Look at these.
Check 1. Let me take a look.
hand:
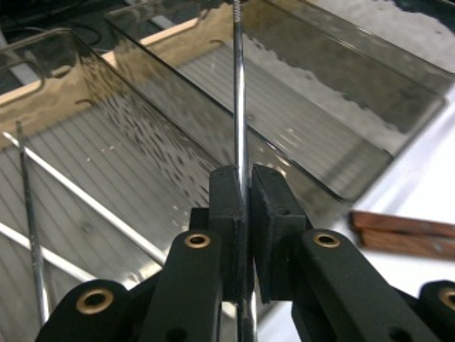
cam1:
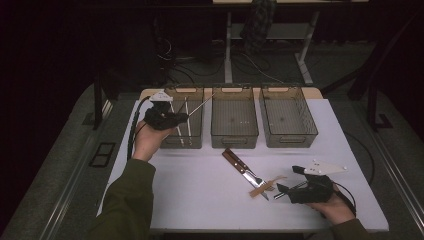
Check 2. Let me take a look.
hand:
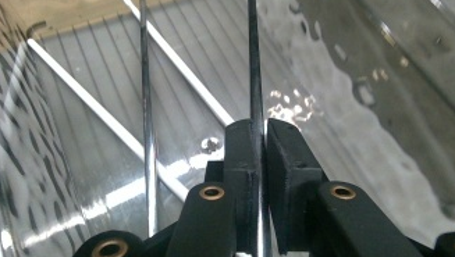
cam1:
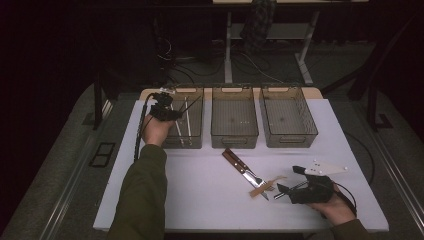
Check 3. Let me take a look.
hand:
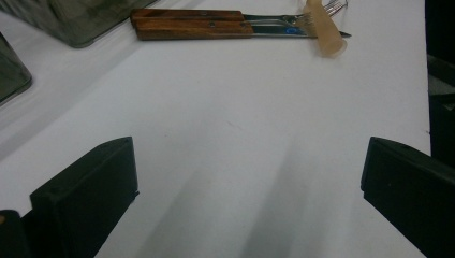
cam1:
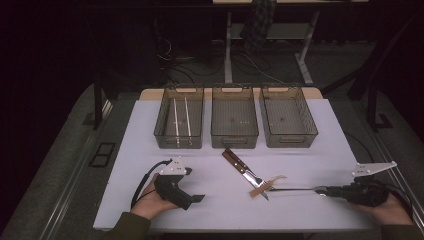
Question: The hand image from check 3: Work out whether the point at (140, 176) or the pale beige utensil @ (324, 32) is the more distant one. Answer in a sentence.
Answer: I think the pale beige utensil @ (324, 32).

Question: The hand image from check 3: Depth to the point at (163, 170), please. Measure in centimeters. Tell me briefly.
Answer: Close to 13.2cm.

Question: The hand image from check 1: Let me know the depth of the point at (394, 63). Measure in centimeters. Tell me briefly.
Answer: 29.9cm, roughly.

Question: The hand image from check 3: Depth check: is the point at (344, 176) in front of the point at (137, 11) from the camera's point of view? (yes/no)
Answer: Yes.

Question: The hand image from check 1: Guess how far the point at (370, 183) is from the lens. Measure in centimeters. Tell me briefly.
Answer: About 25.4cm.

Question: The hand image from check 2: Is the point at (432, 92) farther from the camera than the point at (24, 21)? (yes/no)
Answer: No.

